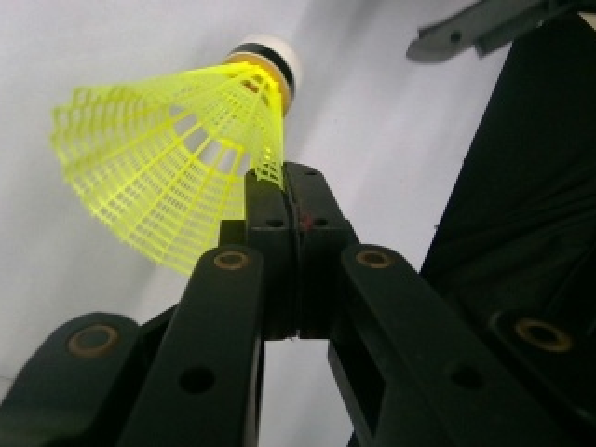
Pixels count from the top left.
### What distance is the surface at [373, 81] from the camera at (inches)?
Looking through the camera, the surface at [373, 81] is about 7.7 inches away.

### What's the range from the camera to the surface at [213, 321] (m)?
The surface at [213, 321] has a depth from the camera of 0.062 metres.

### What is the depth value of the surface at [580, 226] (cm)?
The distance between the lens and the surface at [580, 226] is 29.4 centimetres.

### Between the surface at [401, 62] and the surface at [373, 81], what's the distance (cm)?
The 3D distance between the surface at [401, 62] and the surface at [373, 81] comes to 1.8 centimetres.

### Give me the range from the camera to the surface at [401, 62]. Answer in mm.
The surface at [401, 62] lies at roughly 200 millimetres from the camera.

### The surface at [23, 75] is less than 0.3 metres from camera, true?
Yep.

